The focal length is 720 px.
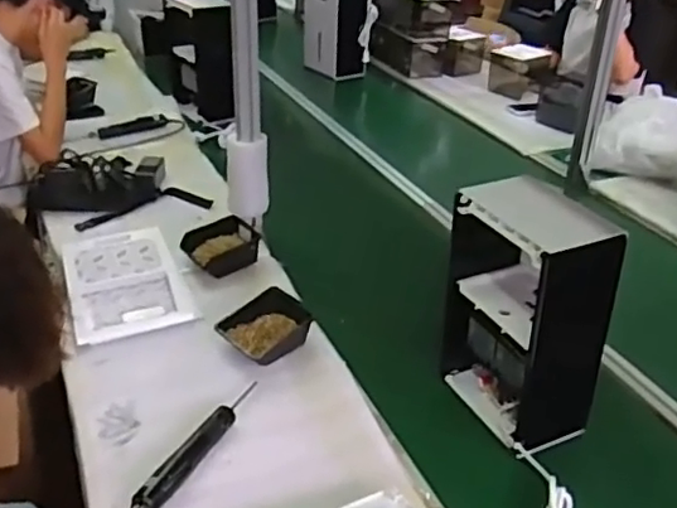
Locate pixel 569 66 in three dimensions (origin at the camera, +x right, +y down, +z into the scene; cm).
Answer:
(85.8, -69.9, 268.2)

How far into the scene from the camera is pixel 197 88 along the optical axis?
2.248 m

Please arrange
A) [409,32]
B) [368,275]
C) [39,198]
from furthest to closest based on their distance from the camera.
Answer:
1. [409,32]
2. [368,275]
3. [39,198]

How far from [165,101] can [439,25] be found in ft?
3.484

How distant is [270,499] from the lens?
97.5cm

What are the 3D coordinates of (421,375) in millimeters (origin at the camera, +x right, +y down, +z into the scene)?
(141, 205, 1228)

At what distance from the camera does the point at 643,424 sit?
47.32 inches

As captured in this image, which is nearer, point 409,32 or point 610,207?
point 610,207

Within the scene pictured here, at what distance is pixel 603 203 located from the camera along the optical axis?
6.125 feet

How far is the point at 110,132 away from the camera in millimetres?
2128

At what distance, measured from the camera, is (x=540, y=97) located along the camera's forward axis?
2.316 m

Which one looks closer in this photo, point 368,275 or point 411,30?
point 368,275

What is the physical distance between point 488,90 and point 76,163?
1456 mm

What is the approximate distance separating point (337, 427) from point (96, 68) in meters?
2.140

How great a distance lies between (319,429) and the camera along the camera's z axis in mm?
1081

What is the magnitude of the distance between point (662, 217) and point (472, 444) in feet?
3.077

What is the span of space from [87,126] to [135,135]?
139 millimetres

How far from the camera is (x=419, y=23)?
8.862 ft

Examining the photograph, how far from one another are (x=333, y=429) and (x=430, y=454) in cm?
14.8

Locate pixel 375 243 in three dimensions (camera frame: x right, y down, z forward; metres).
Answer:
(0.099, -0.028, 1.966)

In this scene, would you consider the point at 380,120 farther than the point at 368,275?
Yes

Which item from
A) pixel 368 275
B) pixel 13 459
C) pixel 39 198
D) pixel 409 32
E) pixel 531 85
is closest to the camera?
pixel 13 459

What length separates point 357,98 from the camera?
2.793 metres
